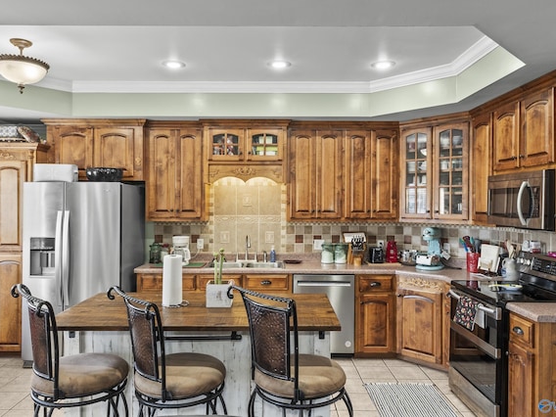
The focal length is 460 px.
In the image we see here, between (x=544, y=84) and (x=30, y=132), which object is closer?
(x=544, y=84)

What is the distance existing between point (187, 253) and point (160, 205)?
1.96ft

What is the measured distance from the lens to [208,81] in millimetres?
4526

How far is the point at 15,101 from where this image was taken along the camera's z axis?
14.1ft

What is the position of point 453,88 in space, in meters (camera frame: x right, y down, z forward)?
(1.52, -1.04, 4.04)

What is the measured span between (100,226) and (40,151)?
3.53 ft

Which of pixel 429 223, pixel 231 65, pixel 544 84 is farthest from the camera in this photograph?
pixel 429 223

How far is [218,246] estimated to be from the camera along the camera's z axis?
528 centimetres

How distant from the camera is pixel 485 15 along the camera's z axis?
88.7 inches

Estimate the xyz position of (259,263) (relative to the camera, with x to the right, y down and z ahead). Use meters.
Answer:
(-0.20, 0.60, 5.01)

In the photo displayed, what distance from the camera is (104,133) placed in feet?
15.7

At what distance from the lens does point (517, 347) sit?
287 cm

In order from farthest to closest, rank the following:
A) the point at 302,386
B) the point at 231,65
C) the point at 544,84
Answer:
the point at 231,65 → the point at 544,84 → the point at 302,386

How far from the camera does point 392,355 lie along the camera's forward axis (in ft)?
15.2

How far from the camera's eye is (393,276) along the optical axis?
15.2 feet

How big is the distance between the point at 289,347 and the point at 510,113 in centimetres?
276

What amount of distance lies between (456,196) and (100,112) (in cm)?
360

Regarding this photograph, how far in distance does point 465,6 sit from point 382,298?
3.06 m

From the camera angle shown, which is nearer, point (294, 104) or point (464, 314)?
point (464, 314)

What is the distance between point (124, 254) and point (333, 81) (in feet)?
8.65

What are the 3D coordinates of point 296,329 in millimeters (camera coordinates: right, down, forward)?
(80, 535, 2053)

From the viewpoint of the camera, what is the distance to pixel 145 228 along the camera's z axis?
202 inches

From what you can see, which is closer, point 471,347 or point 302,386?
point 302,386
